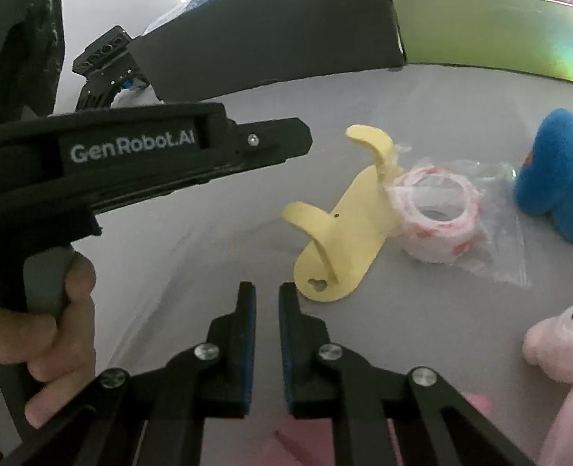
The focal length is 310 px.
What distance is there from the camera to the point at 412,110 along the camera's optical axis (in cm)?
19.5

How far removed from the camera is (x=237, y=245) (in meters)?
0.178

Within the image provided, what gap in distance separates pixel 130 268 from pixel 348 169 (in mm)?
166

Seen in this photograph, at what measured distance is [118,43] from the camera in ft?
1.320

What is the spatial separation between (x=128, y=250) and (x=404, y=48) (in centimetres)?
29.0

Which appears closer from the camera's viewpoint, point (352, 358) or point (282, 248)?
point (352, 358)

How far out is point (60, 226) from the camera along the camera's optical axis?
75mm

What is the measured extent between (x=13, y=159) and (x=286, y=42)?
0.897ft

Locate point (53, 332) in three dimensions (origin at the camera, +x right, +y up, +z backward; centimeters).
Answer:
(-7.6, -3.5, -7.6)

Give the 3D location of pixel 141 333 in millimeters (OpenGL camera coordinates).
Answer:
(-85, -61, -162)

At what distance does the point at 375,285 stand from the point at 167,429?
0.105 metres

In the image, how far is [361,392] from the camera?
0.066 metres

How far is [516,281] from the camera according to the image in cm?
10.4

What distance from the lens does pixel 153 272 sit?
0.622 ft

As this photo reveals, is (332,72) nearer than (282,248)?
No

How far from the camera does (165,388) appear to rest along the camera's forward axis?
0.064 metres

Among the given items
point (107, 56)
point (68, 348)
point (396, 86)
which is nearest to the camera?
point (68, 348)
